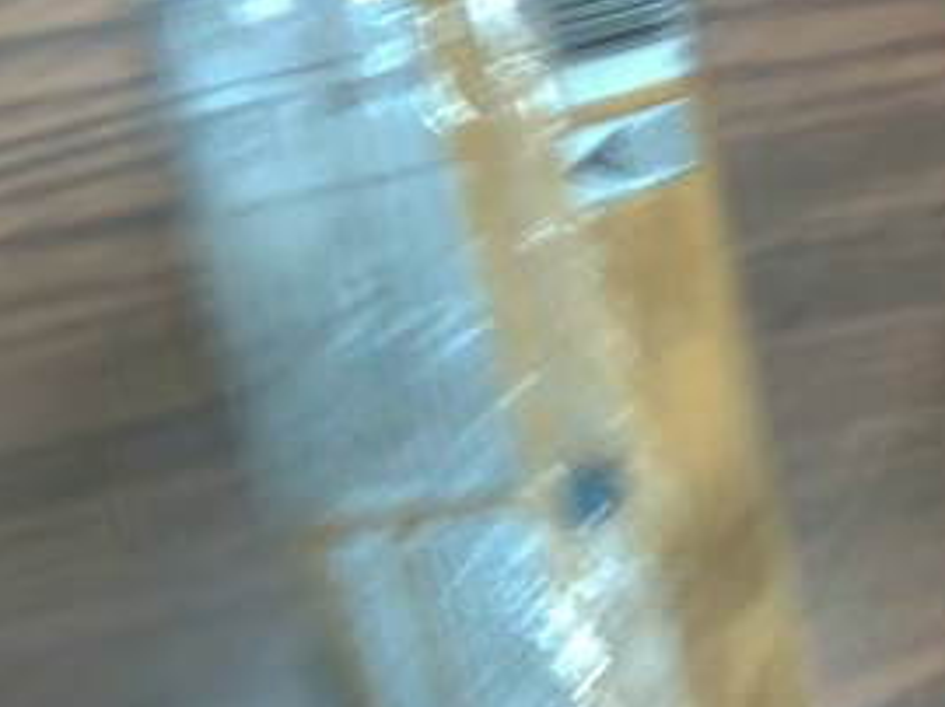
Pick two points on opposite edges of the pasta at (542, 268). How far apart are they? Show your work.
Real span ~ 7.9 cm
Edge pixels: (212, 328), (722, 236)
Apparent span = sqrt((722 - 212)**2 + (328 - 236)**2) = 518 px
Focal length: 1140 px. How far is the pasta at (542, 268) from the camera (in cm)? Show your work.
Depth = focal length * real span / apparent span = 1140 * 7.9 / 518 = 17.4 cm
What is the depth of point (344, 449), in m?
0.166
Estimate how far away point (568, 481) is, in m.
0.169
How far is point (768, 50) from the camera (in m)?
0.199
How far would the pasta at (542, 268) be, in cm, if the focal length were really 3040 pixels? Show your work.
Depth = focal length * real span / apparent span = 3040 * 7.9 / 518 = 46.4 cm
